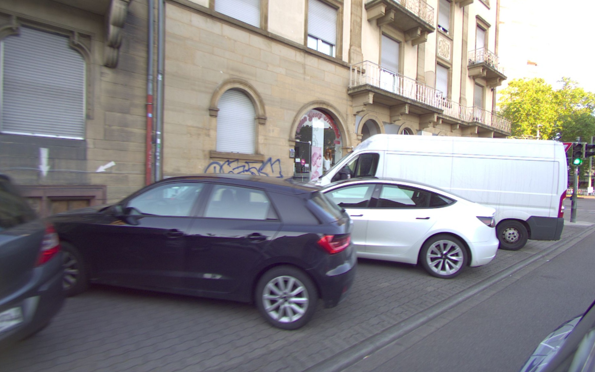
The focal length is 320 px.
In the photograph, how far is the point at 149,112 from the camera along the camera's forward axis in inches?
302

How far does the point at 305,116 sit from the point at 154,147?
17.6ft

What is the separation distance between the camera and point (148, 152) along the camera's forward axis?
7.71 m

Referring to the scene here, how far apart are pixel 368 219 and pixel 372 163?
2.56m

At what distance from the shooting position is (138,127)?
25.0 feet

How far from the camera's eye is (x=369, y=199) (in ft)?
17.1

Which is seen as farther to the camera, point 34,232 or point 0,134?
point 0,134

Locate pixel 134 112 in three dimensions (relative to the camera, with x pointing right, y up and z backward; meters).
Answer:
(-3.88, 1.68, -7.56)

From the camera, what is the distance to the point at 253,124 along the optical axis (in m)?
9.94

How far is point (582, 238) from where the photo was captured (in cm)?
879

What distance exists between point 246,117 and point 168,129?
8.16 ft

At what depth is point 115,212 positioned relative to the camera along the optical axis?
3270 millimetres

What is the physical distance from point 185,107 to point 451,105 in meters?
14.8

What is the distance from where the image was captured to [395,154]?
7336 mm

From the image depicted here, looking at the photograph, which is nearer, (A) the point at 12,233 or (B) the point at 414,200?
(A) the point at 12,233

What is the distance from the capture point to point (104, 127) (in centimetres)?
717

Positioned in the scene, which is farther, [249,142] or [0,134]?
[249,142]

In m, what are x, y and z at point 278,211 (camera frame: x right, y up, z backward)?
(-0.19, -0.25, -3.24)

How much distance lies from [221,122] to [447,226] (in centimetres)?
668

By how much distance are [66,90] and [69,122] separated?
0.67 m

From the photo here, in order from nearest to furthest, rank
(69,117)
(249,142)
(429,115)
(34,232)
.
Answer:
(34,232) < (69,117) < (249,142) < (429,115)

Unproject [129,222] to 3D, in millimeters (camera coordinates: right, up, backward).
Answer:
(-1787, -372, -3382)

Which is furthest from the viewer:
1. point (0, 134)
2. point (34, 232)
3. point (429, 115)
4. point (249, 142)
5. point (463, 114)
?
point (463, 114)
